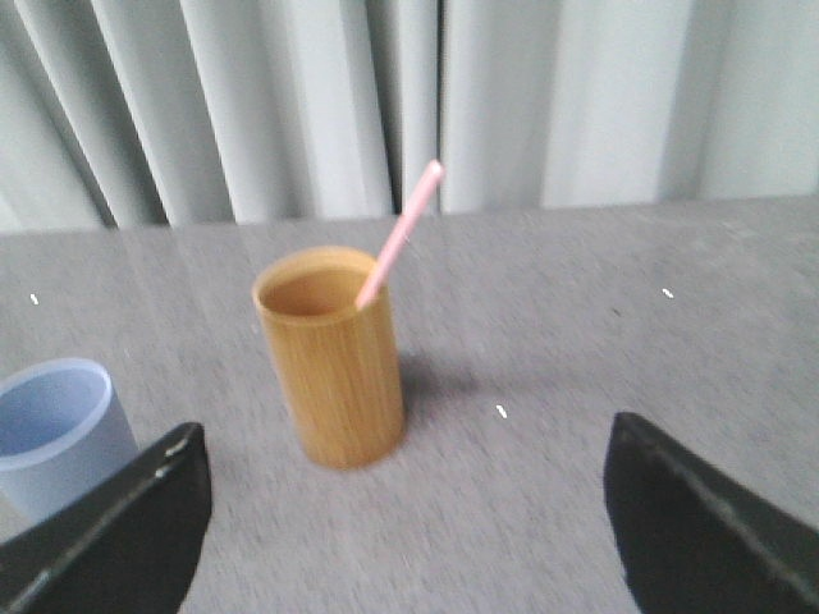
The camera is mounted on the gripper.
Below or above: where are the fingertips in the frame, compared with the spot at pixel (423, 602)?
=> Above.
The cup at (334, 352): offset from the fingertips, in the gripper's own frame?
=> 4.6 cm to the left, 9.2 cm down, 23.6 cm forward.
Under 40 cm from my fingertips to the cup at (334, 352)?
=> Yep.
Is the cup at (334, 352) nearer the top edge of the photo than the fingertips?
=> Yep.
